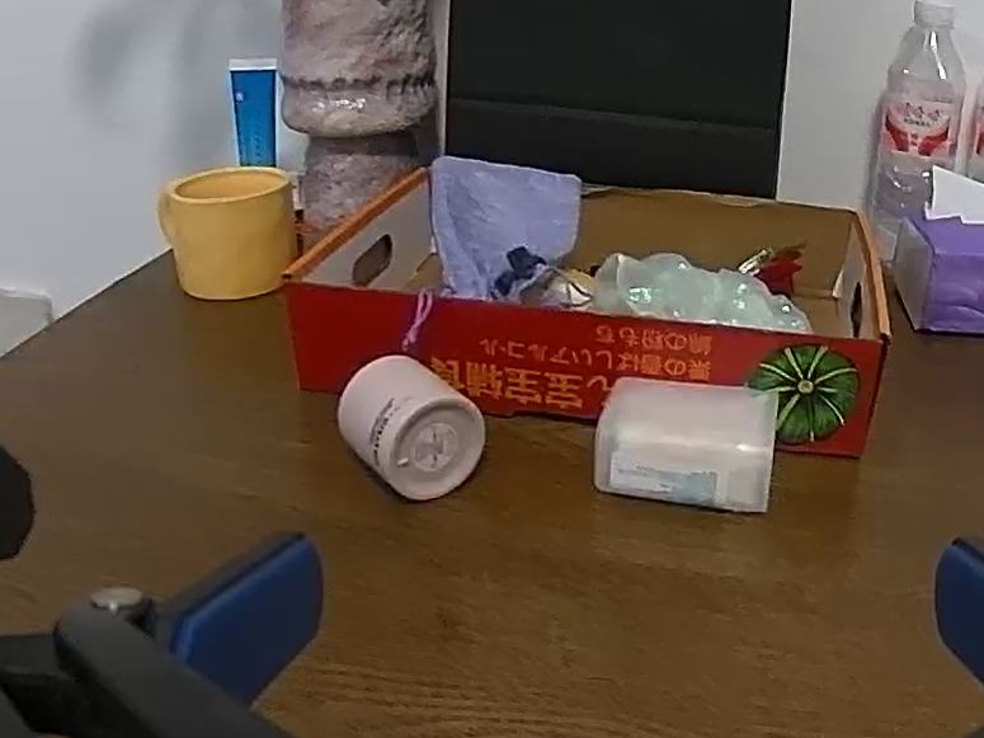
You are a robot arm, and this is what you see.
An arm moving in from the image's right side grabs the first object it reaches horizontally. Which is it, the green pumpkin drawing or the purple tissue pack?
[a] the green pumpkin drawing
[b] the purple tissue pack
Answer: b
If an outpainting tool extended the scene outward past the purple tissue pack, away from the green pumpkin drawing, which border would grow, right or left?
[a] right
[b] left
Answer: a
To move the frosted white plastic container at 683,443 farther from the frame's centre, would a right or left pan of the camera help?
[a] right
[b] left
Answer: b
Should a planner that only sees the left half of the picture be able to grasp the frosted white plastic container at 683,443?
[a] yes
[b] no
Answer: b
